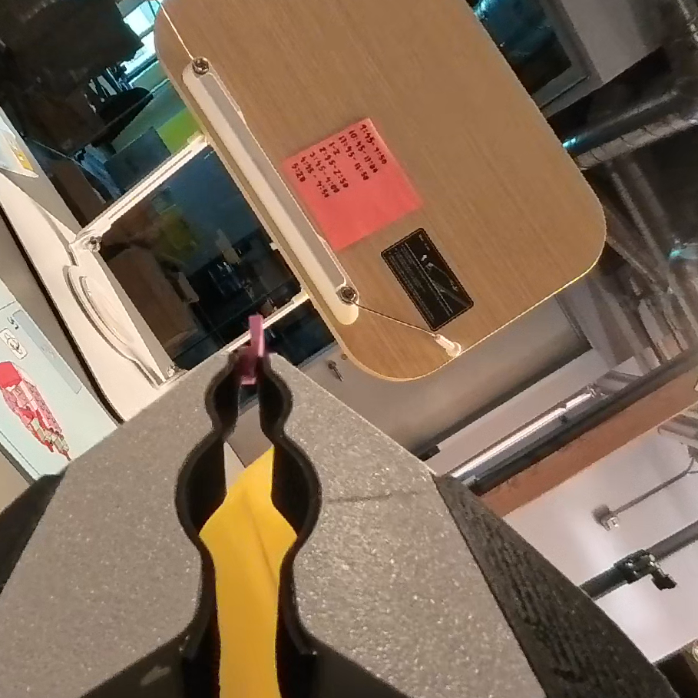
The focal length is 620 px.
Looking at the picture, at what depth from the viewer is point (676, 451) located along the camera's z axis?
5196mm

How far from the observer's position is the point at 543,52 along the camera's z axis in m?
4.075

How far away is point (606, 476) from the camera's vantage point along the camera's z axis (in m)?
5.122

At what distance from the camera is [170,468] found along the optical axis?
0.304 feet
